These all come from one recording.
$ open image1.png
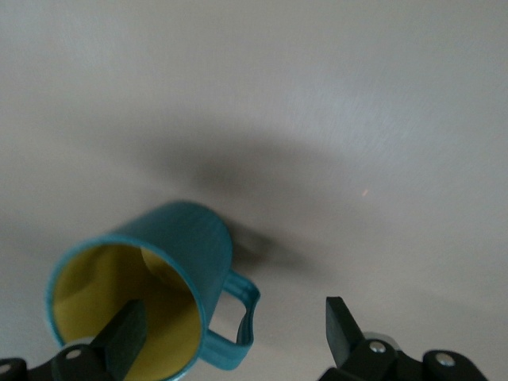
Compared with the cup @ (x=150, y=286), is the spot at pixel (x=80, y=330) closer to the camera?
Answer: Yep.
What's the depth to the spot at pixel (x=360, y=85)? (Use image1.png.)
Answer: 20.7 cm.
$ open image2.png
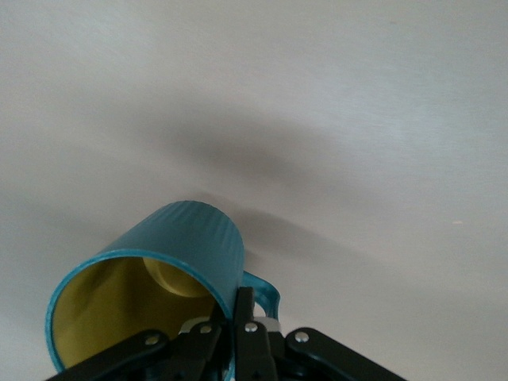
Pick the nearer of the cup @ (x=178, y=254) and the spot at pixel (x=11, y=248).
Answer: The cup @ (x=178, y=254).
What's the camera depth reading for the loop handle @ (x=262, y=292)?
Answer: 20.4 cm.
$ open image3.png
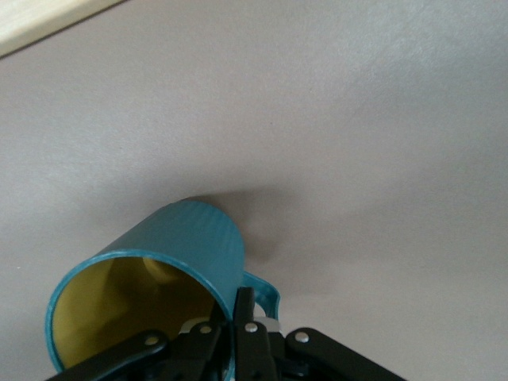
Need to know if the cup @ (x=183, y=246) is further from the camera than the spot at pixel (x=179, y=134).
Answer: Nope.
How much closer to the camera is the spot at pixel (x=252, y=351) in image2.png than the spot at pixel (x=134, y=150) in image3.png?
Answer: 11.6 cm.
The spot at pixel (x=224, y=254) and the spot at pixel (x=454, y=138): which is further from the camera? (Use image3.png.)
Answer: The spot at pixel (x=454, y=138).
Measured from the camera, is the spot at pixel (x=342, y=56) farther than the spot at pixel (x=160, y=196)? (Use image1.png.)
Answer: Nope.
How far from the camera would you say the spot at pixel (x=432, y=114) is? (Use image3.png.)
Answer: 19.5 cm.
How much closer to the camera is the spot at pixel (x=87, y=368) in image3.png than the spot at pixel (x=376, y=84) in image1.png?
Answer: 11.0 cm.
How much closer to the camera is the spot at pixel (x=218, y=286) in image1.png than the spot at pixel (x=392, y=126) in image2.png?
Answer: 3.4 cm.
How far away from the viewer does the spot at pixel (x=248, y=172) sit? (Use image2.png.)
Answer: 24.5 cm.
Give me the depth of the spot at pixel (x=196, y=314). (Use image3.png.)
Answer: 20.4 cm.
